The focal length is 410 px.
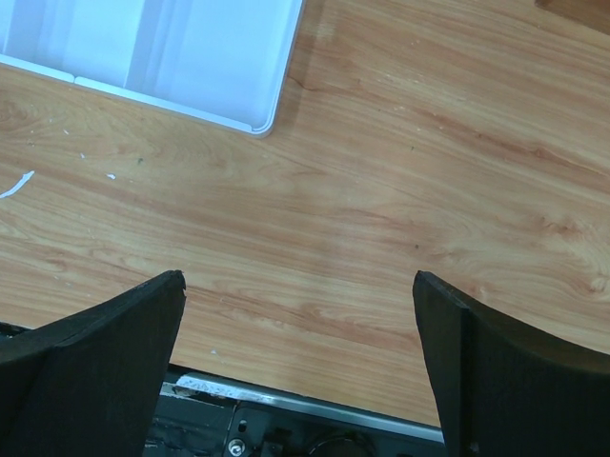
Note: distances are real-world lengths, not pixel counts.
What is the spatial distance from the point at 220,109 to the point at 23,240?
0.187 metres

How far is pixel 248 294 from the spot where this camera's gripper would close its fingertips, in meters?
0.199

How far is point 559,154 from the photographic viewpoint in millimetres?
343

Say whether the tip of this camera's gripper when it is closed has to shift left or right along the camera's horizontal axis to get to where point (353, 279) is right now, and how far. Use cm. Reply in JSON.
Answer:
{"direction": "right", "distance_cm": 4.3}

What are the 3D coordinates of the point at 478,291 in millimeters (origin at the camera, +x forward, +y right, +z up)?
(353, 152, -55)

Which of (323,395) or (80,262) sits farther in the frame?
(323,395)

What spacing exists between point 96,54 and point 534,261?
0.394 metres

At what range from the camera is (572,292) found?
14.10 inches

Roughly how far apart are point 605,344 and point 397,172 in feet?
0.828

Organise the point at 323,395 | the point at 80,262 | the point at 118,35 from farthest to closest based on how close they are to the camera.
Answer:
the point at 323,395 → the point at 80,262 → the point at 118,35

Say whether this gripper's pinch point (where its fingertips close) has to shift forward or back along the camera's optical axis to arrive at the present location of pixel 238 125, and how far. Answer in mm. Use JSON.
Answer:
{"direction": "forward", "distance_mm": 134}

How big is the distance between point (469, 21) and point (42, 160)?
356mm

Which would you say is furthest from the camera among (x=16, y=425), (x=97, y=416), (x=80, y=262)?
(x=80, y=262)

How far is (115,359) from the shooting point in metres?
0.100

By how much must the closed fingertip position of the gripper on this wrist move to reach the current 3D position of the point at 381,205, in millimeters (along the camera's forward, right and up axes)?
(189, 67, 38)

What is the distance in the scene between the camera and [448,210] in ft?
1.124

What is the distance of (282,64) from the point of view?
283 millimetres

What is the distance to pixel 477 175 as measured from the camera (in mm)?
341

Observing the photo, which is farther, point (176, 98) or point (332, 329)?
point (332, 329)

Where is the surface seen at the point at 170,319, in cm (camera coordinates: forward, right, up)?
(13.6, -4.4, -3.0)

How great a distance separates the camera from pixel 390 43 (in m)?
0.324

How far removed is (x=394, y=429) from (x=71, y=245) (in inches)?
12.41

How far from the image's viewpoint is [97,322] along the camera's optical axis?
9.6cm

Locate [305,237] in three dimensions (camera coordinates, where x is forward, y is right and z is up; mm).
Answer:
(338, 1, -7)

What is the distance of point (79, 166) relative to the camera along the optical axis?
12.61 inches

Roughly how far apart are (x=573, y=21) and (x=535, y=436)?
0.380m

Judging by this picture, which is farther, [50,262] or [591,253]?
[591,253]
